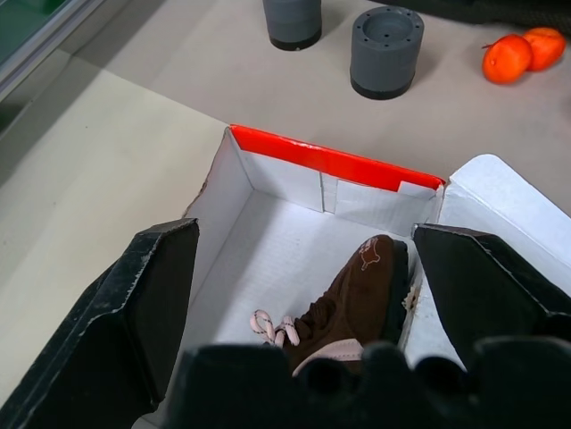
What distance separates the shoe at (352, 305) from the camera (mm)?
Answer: Its depth is about 218mm.
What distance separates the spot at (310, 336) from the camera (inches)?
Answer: The spot at (310, 336) sits about 9.0in away.
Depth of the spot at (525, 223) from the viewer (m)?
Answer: The depth is 0.195m.
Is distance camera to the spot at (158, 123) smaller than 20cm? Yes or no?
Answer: no
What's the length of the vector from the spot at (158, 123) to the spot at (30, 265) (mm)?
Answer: Around 189mm.
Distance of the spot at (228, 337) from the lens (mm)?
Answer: Roughly 261mm from the viewpoint.
